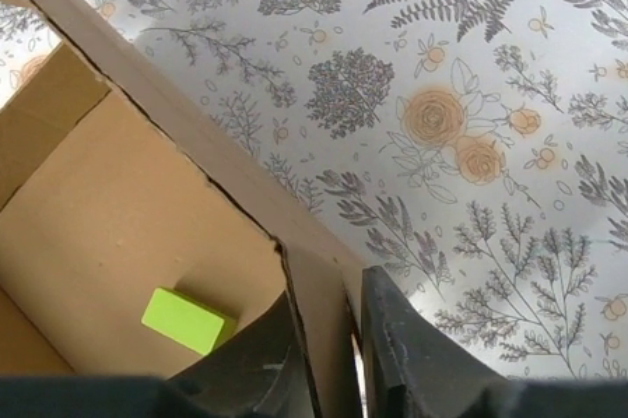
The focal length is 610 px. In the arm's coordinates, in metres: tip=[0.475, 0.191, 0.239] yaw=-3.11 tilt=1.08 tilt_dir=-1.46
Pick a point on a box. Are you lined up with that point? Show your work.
Box: at (104, 203)
Going straight down, the gripper lands at: (406, 306)
Offset right in the image ≈ -0.196 m
Offset up in the image ≈ 0.069 m
Image right, in the arm's axes = (cos(yaw), sin(yaw)) = (cos(-3.11), sin(-3.11)) = (-1.000, -0.032)
Image up, in the arm's axes = (-sin(yaw), cos(yaw)) = (0.032, -1.000)
Move = offset right · image right + offset up · image up = -0.196 · (-1.000, -0.032) + 0.069 · (0.032, -1.000) = (0.198, -0.063) m
Goal = tip + move = (0.475, 0.191) + (0.198, -0.063) = (0.673, 0.128) m
Distance to move = √(0.198² + (-0.063)²) = 0.208 m
Lined up (within 0.02 m)? 0.208 ≥ 0.02, so no
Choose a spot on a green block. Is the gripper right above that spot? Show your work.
Green block: at (190, 323)
Going straight down, the gripper lands at: (406, 306)
Offset right in the image ≈ -0.128 m
Offset up in the image ≈ -0.010 m
Image right, in the arm's axes = (cos(yaw), sin(yaw)) = (cos(-3.11), sin(-3.11)) = (-1.000, -0.032)
Image up, in the arm's axes = (-sin(yaw), cos(yaw)) = (0.032, -1.000)
Move = offset right · image right + offset up · image up = -0.128 · (-1.000, -0.032) + (-0.010) · (0.032, -1.000) = (0.128, 0.014) m
Goal = tip + move = (0.475, 0.191) + (0.128, 0.014) = (0.603, 0.205) m
Distance to move = √(0.128² + 0.014²) = 0.129 m
Lined up (within 0.02 m)? 0.129 ≥ 0.02, so no
